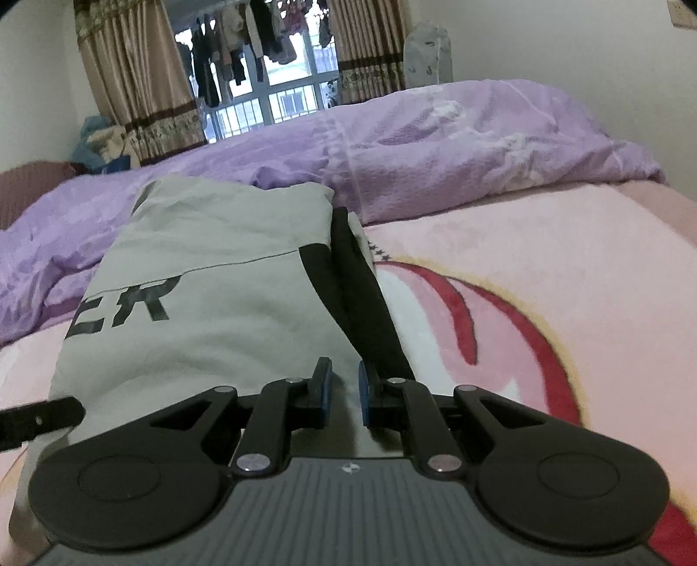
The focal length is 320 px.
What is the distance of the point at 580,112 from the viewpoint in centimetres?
48.8

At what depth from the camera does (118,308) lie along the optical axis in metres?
0.19

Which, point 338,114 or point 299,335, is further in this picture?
point 338,114

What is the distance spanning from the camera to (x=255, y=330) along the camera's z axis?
0.16m

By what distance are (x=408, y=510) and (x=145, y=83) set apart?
101.80 inches

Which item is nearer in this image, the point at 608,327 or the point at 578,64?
the point at 608,327

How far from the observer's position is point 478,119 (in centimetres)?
46.0

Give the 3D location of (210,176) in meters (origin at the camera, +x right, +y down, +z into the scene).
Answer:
(-0.206, -0.171, 0.425)

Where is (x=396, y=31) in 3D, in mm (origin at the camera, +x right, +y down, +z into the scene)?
(336, -1872, 1745)

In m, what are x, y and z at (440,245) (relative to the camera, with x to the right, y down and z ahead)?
(0.083, -0.042, 0.286)

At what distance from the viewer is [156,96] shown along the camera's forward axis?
1.64m

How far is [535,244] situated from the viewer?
0.849 feet

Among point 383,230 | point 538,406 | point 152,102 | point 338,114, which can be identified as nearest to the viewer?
point 538,406

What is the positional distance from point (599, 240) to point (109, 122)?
115.13 inches

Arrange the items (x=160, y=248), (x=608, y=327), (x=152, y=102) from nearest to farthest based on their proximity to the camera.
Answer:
(x=608, y=327) → (x=160, y=248) → (x=152, y=102)

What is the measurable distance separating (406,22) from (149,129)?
6.562ft

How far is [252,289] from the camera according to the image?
0.18 metres

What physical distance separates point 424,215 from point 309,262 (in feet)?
0.66

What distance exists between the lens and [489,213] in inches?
12.48

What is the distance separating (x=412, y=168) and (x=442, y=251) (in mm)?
111

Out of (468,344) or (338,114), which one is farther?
(338,114)

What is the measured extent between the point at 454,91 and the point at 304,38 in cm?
315.6

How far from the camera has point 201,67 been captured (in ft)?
7.59
